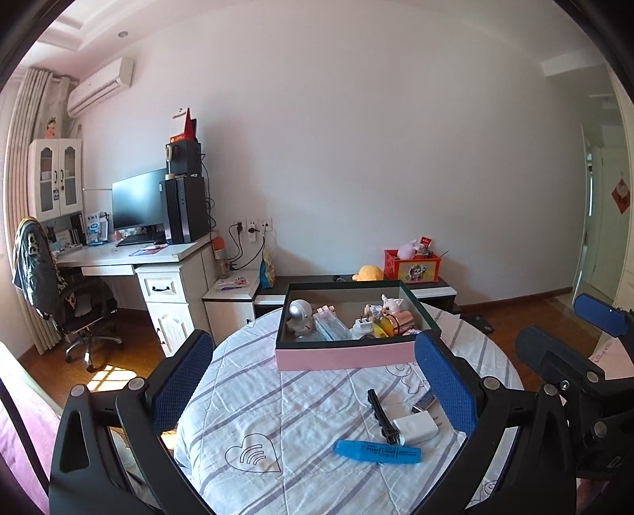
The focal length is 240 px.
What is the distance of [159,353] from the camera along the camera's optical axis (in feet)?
4.48

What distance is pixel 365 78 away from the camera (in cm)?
126.0

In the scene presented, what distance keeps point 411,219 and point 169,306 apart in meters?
1.56

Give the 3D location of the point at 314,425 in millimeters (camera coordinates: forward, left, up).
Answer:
(269, -4, -216)

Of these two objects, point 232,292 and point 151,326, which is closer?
point 232,292

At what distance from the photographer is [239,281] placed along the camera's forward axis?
1.37 metres

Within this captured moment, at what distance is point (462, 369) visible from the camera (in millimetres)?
71

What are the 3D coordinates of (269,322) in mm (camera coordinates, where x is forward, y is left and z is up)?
(520, 94, -135)

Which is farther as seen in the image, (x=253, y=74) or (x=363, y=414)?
(x=253, y=74)

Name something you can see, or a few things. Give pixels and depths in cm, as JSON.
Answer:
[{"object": "blue highlighter", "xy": [379, 452], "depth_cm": 20.9}, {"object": "small blue packet", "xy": [426, 402], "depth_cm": 27.2}, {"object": "white charger", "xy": [416, 426], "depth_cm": 23.1}, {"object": "black hair clip", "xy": [380, 416], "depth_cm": 26.2}, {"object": "striped cloth", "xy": [277, 396], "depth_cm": 32.0}, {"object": "pink-sided open box", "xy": [345, 355], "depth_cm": 36.9}]

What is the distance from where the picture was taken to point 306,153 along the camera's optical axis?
55.63 inches

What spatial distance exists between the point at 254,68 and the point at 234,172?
766 mm

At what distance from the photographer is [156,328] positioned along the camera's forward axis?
1.16 meters

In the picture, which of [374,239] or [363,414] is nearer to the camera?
[363,414]

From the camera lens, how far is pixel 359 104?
1318 millimetres

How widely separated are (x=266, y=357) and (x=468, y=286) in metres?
1.86

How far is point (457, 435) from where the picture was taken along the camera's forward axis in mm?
213

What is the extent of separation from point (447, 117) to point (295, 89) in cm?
107.8
